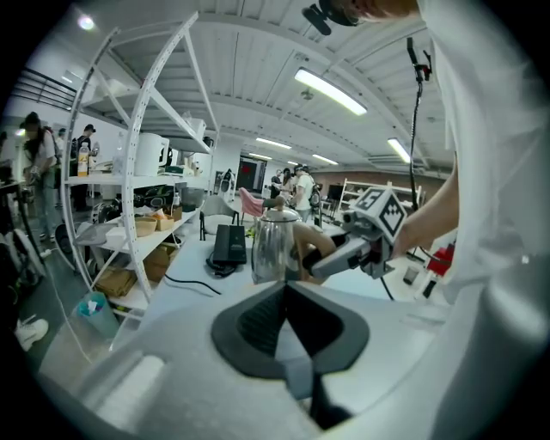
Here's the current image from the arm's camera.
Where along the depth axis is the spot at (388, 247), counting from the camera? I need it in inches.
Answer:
~6.7 inches
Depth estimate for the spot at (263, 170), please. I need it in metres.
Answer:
~4.859 metres
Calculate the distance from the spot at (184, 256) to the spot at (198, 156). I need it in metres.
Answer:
~5.697 metres
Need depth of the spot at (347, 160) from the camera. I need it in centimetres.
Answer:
~451.9 centimetres
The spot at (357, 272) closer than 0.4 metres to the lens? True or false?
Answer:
False
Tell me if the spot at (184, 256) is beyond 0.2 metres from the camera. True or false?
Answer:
True
